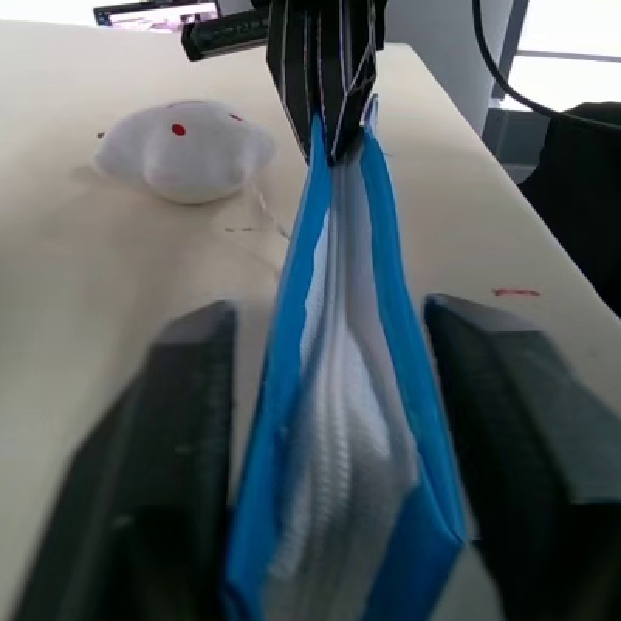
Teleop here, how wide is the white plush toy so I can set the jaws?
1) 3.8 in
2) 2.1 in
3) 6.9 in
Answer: 2
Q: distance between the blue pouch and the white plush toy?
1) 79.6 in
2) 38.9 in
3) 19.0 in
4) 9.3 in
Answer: 4
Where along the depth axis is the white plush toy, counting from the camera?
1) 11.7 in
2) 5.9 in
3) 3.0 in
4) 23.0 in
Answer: 1
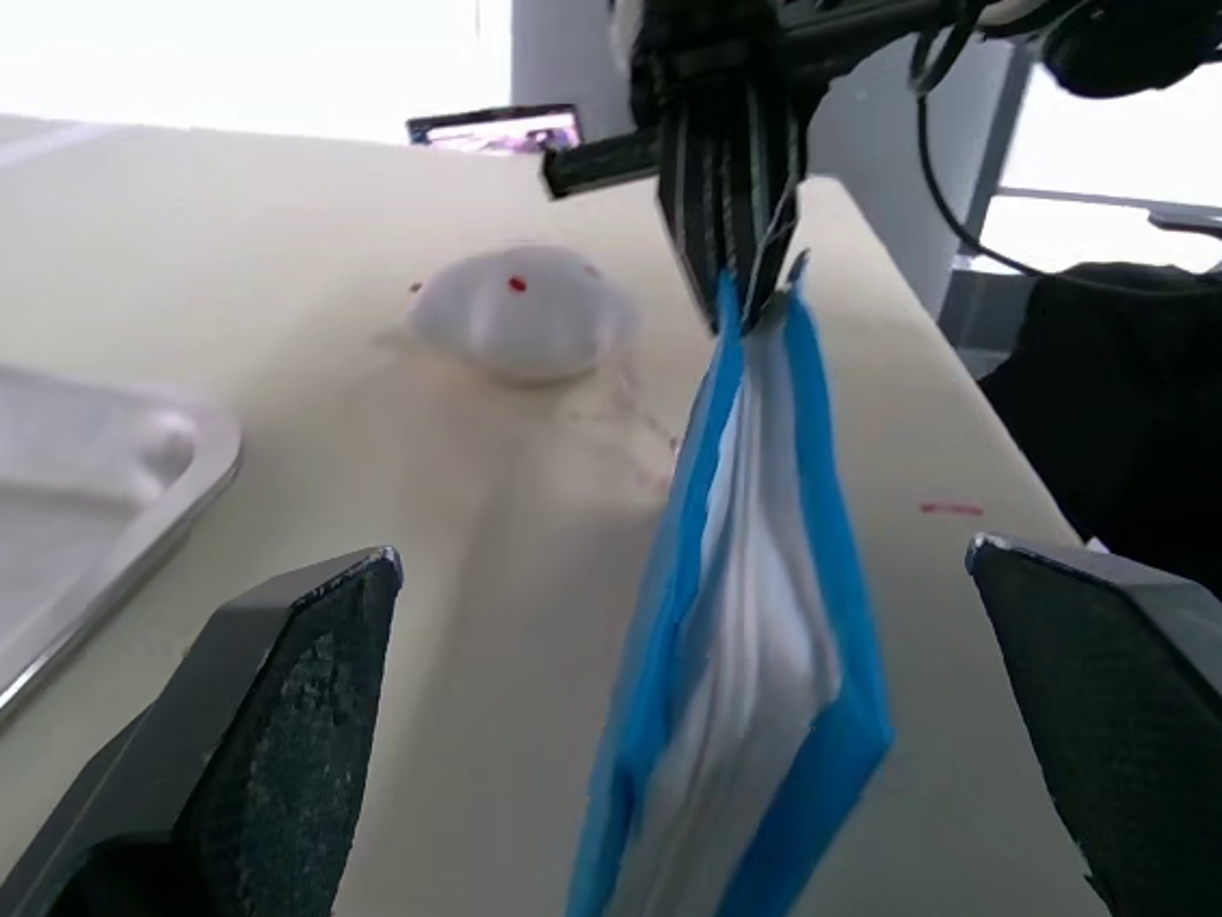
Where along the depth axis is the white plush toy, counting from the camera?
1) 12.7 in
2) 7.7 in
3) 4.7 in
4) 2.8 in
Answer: 1
